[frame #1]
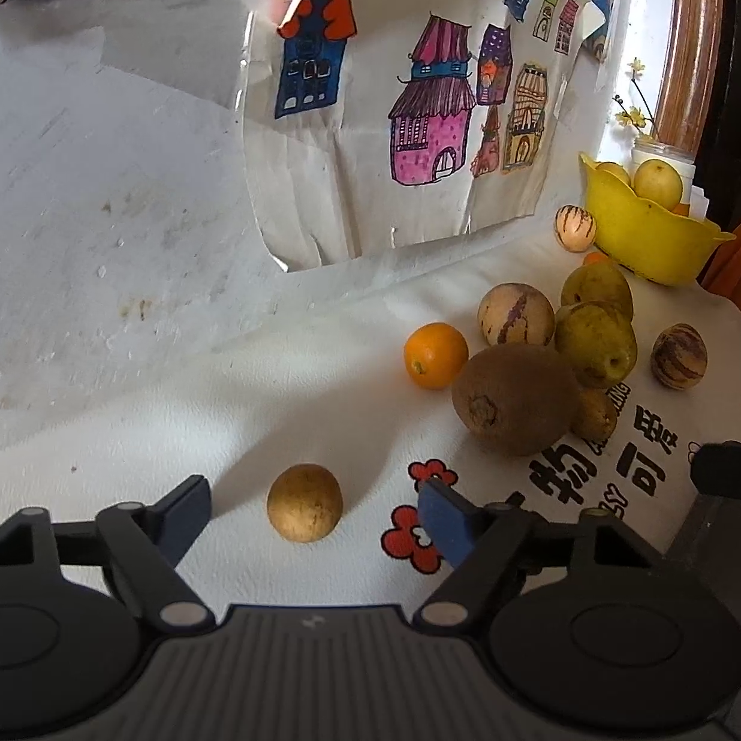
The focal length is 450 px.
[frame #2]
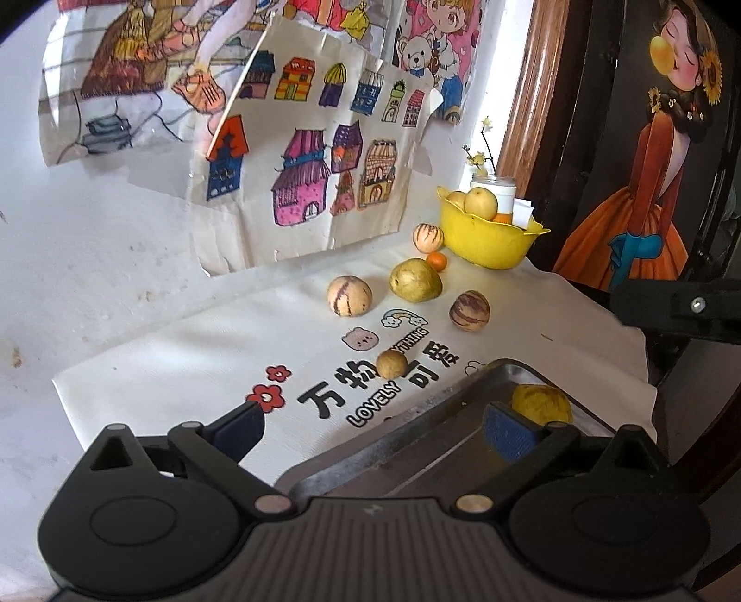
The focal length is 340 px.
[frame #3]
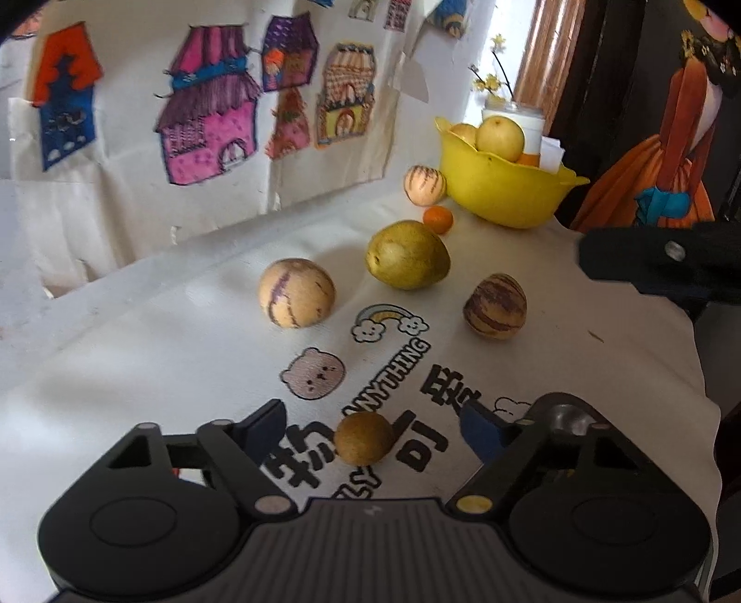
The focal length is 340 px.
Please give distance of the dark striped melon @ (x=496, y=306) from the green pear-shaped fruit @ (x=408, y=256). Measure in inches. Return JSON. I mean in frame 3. {"value_in": 2.9}
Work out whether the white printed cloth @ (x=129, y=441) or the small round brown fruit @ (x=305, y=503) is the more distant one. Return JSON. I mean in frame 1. {"value": "white printed cloth"}
